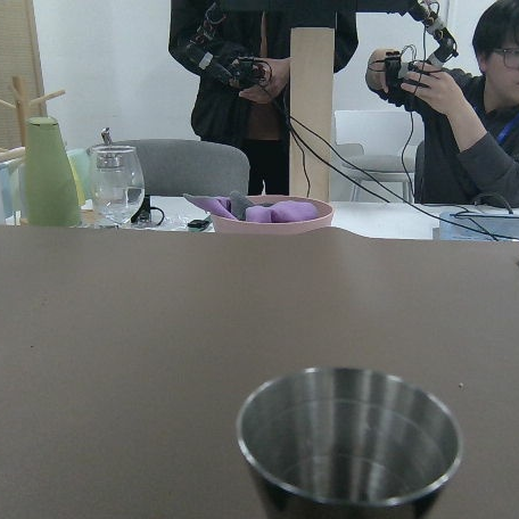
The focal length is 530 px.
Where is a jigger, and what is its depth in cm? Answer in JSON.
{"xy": [347, 454], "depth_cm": 13.5}
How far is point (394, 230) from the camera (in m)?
1.09
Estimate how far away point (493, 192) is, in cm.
126.1
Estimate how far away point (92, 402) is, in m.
0.32
